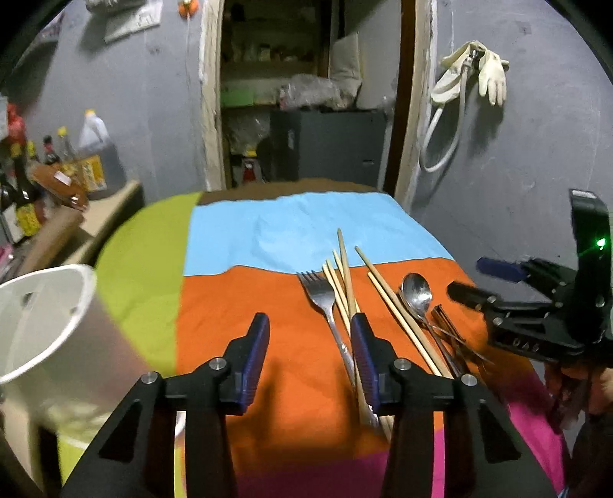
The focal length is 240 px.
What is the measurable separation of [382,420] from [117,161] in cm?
73.3

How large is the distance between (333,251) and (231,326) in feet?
0.483

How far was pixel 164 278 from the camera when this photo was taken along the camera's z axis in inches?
8.89

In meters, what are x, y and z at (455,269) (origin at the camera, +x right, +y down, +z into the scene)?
(0.199, 0.014, 0.273)

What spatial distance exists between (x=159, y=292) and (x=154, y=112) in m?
0.545

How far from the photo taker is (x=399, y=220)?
34.7 centimetres

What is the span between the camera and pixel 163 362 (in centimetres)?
15.9

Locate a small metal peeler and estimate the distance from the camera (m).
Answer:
(446, 322), 0.207 m

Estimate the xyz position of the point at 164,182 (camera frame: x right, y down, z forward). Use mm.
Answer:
(-419, -223, 569)

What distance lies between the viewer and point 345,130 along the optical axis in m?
1.002

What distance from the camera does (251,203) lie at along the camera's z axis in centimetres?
35.0

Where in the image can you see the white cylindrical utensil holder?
(42, 318)

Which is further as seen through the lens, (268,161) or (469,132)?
(268,161)

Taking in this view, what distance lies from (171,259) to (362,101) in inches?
58.29

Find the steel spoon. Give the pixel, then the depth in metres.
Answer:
(418,295), 0.220 metres

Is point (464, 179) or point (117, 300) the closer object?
point (117, 300)

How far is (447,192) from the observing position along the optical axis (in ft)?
2.585

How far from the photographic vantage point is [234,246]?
0.867 ft

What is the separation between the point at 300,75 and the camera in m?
0.959

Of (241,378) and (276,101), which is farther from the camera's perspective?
(276,101)

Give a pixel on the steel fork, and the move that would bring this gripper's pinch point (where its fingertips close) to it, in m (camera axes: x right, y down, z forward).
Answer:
[326,307], offset (0.017, 0.009, 0.078)
